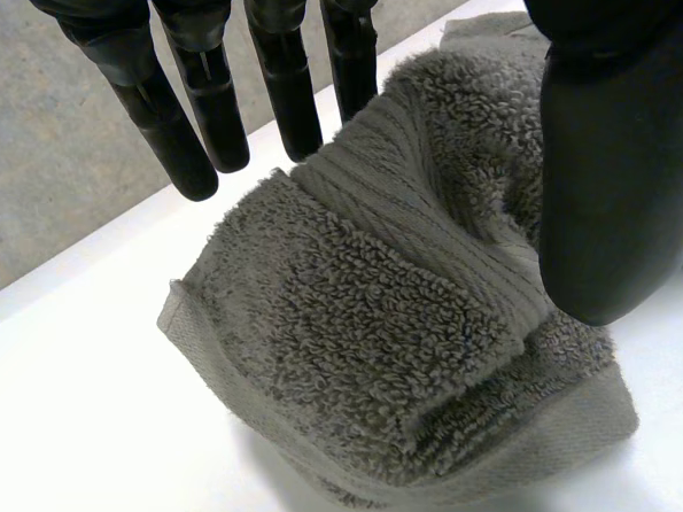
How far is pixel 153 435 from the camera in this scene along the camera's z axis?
12.62 inches

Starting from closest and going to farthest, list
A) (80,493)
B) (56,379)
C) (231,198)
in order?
(80,493)
(56,379)
(231,198)

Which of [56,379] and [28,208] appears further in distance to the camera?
[28,208]

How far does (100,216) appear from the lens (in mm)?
661

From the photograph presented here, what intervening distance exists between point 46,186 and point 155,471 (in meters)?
0.490

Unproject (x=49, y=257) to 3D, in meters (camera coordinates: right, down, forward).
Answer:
(-0.418, 0.003, 0.650)

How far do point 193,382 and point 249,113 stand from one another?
0.481 m

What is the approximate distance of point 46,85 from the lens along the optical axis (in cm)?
58.3

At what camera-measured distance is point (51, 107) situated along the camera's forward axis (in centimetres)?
59.3

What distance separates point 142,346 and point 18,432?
11.6cm

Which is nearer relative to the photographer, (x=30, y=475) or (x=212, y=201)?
(x=30, y=475)

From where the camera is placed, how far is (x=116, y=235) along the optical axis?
24.20 inches

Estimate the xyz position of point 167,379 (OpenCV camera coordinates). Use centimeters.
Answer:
(-13.7, 9.7, 35.7)

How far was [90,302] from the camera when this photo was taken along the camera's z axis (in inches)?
19.79

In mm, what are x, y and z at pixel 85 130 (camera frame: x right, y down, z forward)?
(-350, -172, 617)

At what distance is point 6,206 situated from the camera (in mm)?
609

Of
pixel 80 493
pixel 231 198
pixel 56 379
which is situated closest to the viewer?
pixel 80 493

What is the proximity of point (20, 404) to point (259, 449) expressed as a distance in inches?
10.56

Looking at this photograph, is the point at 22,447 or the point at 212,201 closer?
the point at 22,447

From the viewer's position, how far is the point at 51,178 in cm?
62.0

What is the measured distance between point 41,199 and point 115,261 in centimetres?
17.3

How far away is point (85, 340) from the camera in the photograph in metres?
0.446

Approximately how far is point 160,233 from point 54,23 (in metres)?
0.296
